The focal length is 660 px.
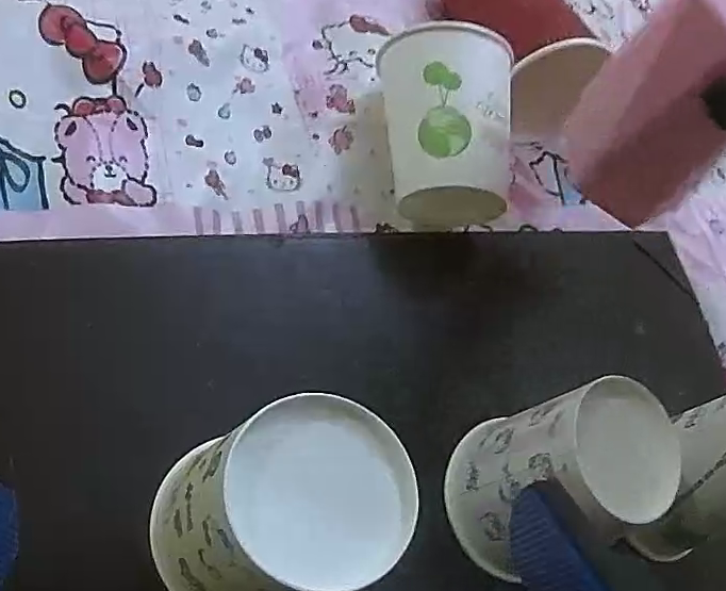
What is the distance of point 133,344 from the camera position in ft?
0.76

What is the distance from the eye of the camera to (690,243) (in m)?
0.40

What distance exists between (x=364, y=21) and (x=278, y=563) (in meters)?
0.33

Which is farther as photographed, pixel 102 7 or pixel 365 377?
pixel 102 7

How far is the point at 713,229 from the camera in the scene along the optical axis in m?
0.41

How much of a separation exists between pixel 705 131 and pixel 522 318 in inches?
5.07

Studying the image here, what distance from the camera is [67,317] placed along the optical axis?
0.23 m

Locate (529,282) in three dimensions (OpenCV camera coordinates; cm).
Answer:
(8.5, -0.7, 32.8)

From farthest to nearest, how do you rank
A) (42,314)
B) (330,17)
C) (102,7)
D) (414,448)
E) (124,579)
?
(330,17), (102,7), (414,448), (42,314), (124,579)

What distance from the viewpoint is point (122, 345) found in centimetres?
23.0

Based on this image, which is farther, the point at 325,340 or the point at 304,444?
the point at 325,340

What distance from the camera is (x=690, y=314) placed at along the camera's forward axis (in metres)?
0.37

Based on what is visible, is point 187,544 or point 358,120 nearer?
point 187,544

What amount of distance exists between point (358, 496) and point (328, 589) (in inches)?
1.02

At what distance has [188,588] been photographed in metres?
0.19

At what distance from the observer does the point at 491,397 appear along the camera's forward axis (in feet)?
0.94

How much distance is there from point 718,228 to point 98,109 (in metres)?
0.39

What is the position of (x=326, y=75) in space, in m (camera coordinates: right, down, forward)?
(-0.018, -0.120, 0.344)

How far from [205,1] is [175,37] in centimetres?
4.8

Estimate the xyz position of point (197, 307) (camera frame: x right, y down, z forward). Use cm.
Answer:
(-6.4, 0.4, 25.0)

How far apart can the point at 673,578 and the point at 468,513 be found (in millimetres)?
132

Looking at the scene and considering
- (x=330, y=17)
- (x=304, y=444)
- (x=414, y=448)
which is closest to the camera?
(x=304, y=444)

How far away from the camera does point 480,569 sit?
243 millimetres
